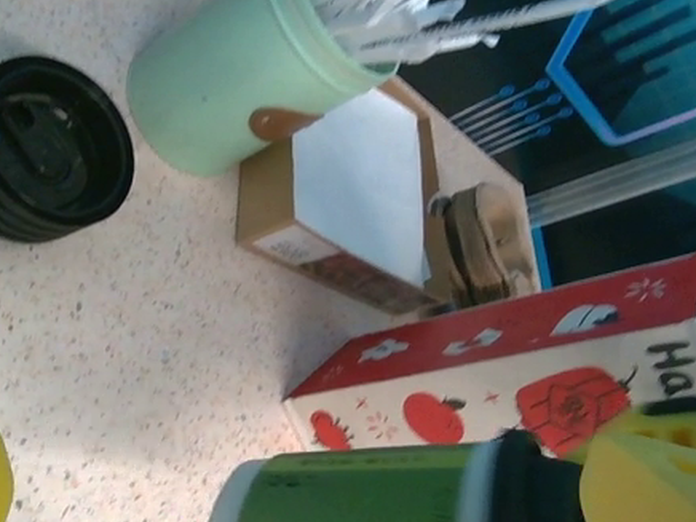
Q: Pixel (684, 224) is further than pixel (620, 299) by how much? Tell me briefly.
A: Around 54.8cm deeper.
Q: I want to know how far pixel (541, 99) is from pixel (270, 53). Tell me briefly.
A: approx 57.0cm
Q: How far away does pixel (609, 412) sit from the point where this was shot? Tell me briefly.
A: Close to 33.4cm.
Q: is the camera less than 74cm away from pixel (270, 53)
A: yep
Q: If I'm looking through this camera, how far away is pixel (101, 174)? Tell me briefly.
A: Estimated at 32.7cm.
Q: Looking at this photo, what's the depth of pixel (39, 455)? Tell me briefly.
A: I'd estimate 30.0cm.
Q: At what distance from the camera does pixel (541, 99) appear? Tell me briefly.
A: I'd estimate 82.6cm.
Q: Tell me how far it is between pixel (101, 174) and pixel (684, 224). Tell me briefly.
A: Roughly 84.7cm in a straight line.
